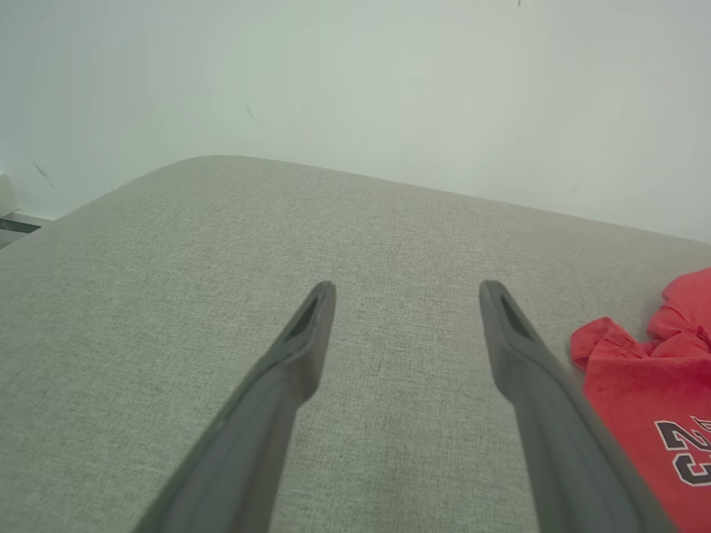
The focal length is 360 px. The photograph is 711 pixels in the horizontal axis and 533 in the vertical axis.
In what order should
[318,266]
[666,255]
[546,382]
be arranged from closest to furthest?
[546,382] → [318,266] → [666,255]

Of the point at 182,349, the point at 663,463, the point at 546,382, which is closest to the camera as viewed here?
the point at 546,382

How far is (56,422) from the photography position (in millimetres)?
193

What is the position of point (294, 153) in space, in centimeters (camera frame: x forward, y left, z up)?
(67.5, 10.8, 20.4)

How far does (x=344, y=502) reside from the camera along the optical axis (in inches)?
6.54

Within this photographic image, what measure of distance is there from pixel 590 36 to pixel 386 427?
2.052ft

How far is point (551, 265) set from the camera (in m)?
0.32

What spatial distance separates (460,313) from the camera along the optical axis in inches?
10.11

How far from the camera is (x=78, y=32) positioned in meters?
0.65

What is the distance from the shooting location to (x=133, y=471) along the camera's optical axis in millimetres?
176

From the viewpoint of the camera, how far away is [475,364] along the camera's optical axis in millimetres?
222

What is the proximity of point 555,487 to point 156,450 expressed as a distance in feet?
0.63

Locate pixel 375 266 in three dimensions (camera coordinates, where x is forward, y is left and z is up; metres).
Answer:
(0.296, -0.017, 0.000)

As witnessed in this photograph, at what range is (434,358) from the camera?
225mm

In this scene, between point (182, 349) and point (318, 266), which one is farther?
point (318, 266)

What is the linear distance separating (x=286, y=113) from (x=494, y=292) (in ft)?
2.06

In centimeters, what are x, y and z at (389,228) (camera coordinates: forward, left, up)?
(35.4, -3.5, 3.8)

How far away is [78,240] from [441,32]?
536mm

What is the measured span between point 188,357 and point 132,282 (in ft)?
0.29

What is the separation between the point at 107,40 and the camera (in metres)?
0.65

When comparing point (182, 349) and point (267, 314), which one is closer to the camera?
point (182, 349)

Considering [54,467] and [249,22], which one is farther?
[249,22]

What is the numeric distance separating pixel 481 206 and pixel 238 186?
11.40 inches
